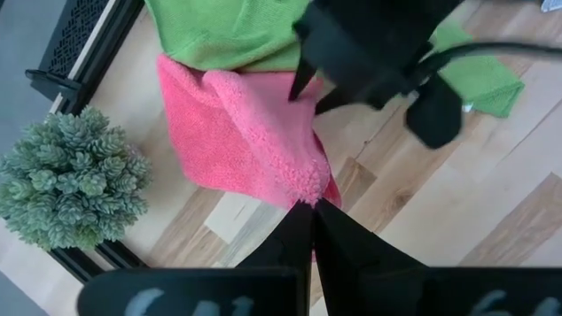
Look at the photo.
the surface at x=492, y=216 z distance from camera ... 307 mm.
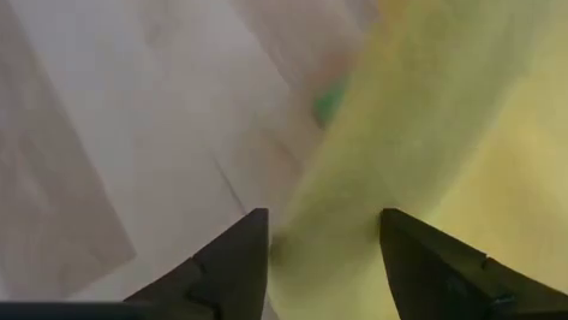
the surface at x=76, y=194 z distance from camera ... 153 mm.
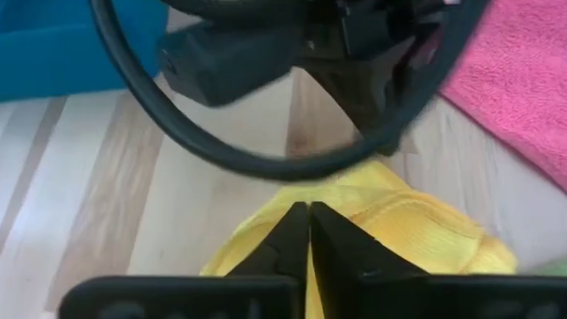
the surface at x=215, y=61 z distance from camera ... 82 mm.
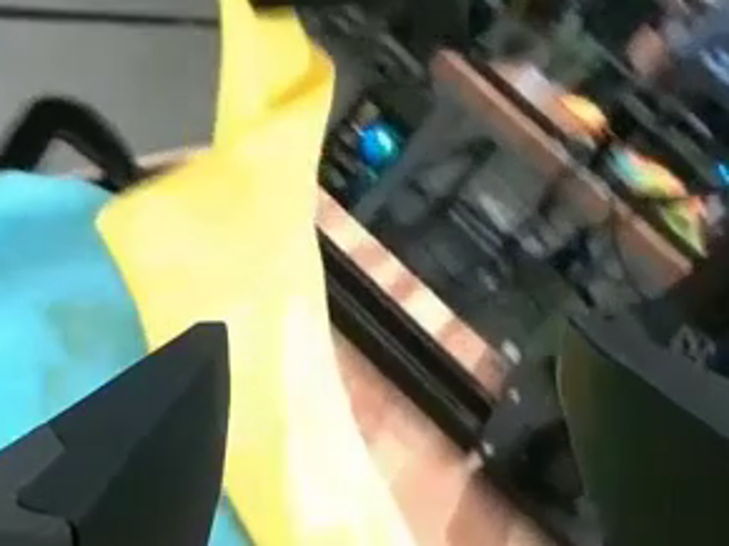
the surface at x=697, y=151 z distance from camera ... 2246 mm.
